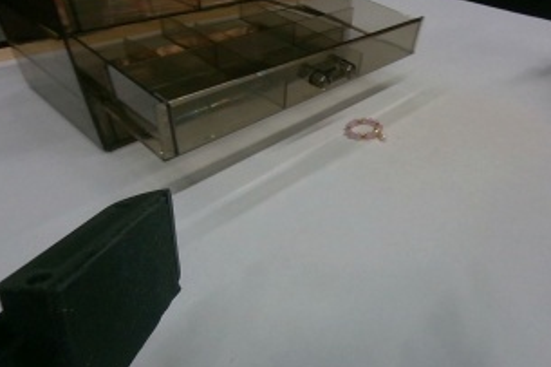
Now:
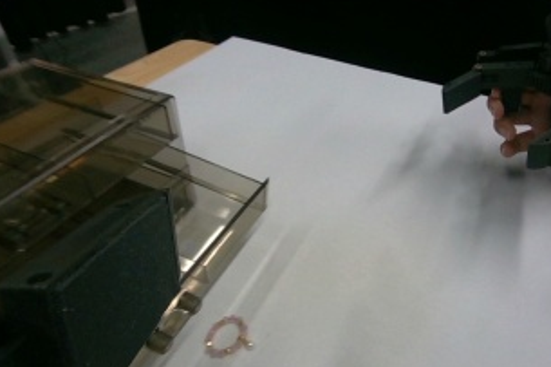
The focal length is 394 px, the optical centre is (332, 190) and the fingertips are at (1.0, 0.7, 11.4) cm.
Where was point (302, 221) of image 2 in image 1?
[441, 85]
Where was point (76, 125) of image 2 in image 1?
out of view
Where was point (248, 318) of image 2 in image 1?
[384, 124]
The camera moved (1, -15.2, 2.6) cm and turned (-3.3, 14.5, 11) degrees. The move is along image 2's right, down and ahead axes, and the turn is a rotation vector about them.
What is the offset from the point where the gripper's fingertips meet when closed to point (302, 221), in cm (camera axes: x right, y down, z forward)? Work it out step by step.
Same point in image 1: (441, 85)
Lens distortion: small
Without the rotation = (441, 85) rotated by (3.3, -14.5, -11) degrees = (317, 55)
Parallax in y = 55 - 221 = -166 px
Pixels from centre = 55 - 190 = -135 px
Depth = (focal length · move down - pixels from centre · move ahead) / parallax = (394 · (-15.2) - (-135) · 2.6) / (-166) = (-5988.8 - (-351)) / (-166) = -5637.8 / (-166) = 34.0 cm
Right of the camera = (x - centre x) · depth / focal length = (302 - 332) · 34.0 / 394 = -2.6 cm
Down from the camera = (y - centre y) · depth / focal length = (221 - 190) · 34.0 / 394 = 2.7 cm
From the fingertips = (right, down, depth) - fingertips = (-2.6, 2.7, 34.0) - (1.0, 0.7, 11.4) = (-3.6, 2.0, 22.6) cm
Is that point where the fingertips would close? no
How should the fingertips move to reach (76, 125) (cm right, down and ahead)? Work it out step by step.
Same point in image 1: out of view, so can't triangulate
Depth by eye ≈ 27.7 cm
Right of the camera ≈ -18.2 cm
Down from the camera ≈ -4.6 cm
From the fingertips = (right, down, depth) - fingertips = (-18.2, -4.6, 27.7) - (1.0, 0.7, 11.4) = (-19.2, -5.3, 16.3) cm
Is that point where the fingertips would close? no
